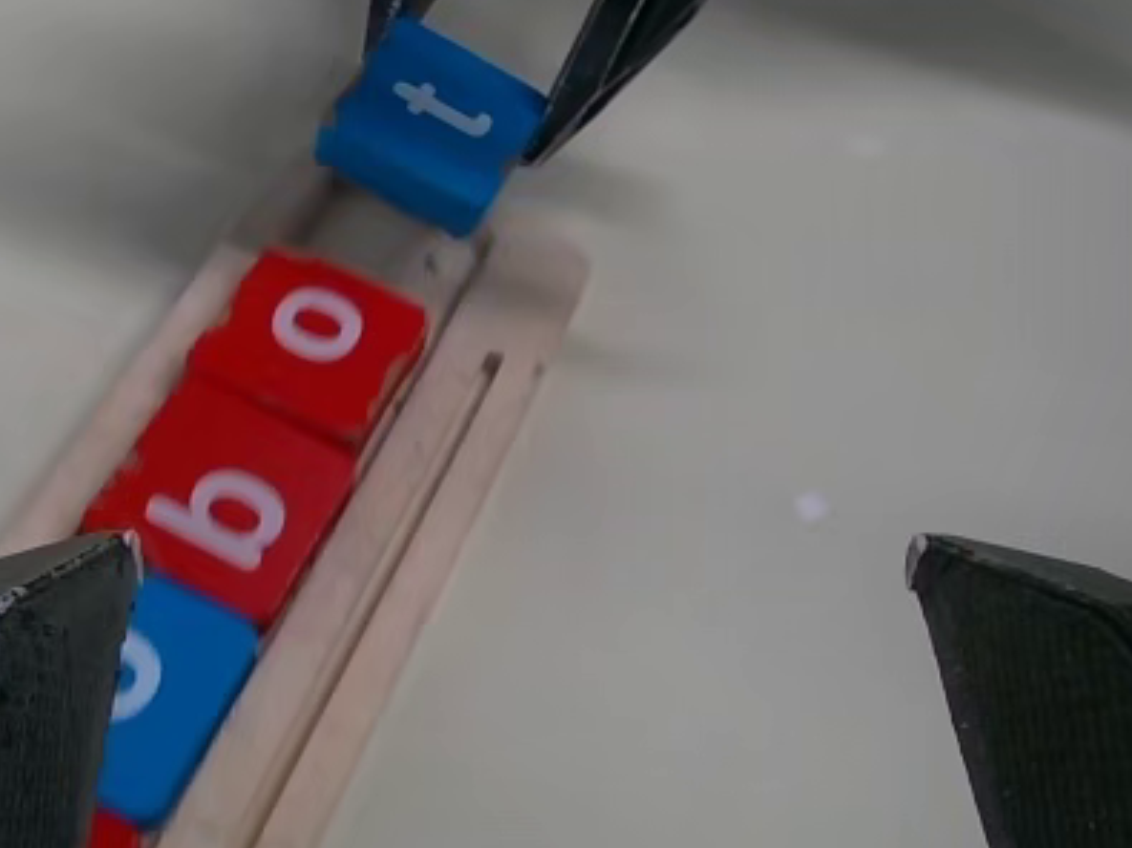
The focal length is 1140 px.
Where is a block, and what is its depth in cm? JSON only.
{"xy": [434, 127], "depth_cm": 19.2}
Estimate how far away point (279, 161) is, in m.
0.20
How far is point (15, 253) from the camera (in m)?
0.18
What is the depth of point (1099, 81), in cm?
26.0
